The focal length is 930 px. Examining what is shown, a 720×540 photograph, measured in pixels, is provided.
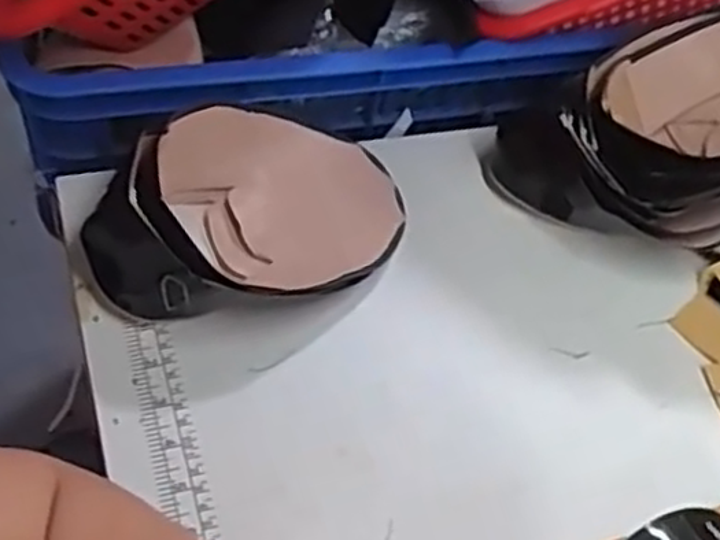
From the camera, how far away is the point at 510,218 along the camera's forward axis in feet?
2.083

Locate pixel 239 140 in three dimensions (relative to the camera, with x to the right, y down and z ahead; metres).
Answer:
(-0.076, -0.081, 0.579)

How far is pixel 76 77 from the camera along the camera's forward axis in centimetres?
56.5

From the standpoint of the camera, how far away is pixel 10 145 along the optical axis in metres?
1.385

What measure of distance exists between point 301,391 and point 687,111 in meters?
0.340

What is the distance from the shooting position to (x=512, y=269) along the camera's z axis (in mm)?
611

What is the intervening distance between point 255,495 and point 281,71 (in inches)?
10.65

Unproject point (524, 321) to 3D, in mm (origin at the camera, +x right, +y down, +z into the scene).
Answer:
(103, 32, 586)

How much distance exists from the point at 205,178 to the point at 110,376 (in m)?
0.140

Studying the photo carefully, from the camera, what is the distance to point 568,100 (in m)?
0.625

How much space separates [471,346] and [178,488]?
0.647 feet

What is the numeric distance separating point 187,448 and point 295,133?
0.219 m

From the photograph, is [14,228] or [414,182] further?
[14,228]

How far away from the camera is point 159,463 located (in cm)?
48.8

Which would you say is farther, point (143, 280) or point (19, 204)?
point (19, 204)

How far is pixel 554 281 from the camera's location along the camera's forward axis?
0.609 metres

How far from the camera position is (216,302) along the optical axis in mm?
546

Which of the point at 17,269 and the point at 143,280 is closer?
the point at 143,280

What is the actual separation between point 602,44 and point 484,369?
0.855ft

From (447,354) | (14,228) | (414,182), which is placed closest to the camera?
(447,354)

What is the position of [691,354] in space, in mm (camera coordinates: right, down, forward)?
(208, 53, 588)

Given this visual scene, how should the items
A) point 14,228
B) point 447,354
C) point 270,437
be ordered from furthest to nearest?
point 14,228, point 447,354, point 270,437

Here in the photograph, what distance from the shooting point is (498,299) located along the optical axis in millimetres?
594
